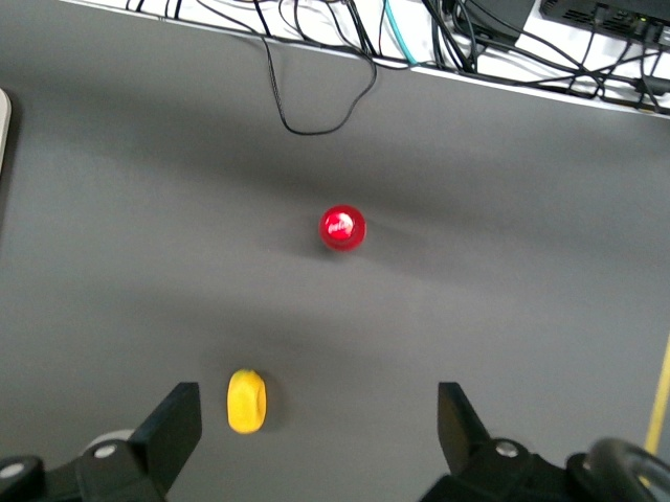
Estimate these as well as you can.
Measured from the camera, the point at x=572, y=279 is 54.1 cm away.
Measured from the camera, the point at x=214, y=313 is 55.2 cm away.
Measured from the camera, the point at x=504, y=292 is 54.3 cm away.
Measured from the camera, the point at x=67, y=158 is 55.4 cm away.
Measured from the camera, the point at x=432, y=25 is 54.0 cm away.
